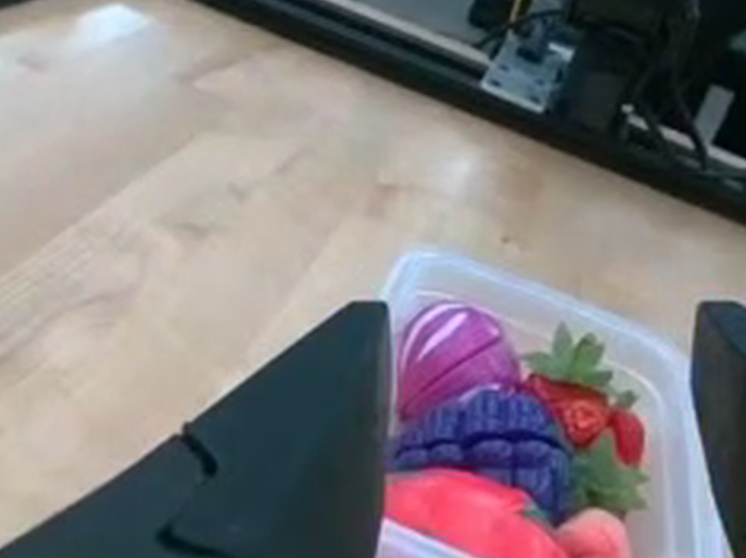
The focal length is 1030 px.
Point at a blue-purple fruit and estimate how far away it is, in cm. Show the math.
Pixel: (480, 445)
Endpoints: (420, 416), (574, 467)
Span in pixels = sqrt((574 - 420)^2 + (467 - 416)^2) = 162 px
Physical span ≈ 5.2 cm
Distance = focal length * physical span / span in pixels = 1030 * 5.2 / 162 = 33.1 cm
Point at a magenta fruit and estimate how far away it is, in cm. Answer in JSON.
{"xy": [449, 359], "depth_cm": 36.2}
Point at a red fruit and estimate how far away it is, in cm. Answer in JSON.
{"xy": [465, 537], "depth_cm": 27.8}
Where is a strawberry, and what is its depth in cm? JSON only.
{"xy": [592, 426], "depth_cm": 35.5}
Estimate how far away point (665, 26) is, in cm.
72.4
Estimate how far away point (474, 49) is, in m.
0.843
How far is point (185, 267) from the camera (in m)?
0.433
